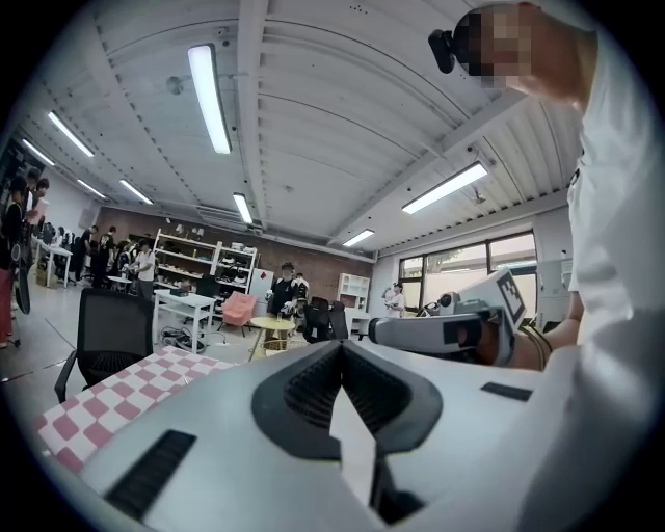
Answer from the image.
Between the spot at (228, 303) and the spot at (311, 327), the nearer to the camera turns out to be the spot at (311, 327).
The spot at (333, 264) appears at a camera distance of 4.97 m.
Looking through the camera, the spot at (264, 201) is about 3.02 m away.
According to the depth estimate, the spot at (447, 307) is 0.18 m from the camera.
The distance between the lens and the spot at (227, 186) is 2.59 m.
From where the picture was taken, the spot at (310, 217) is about 3.63 m away.
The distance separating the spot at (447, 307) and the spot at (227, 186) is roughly 3.71 m.
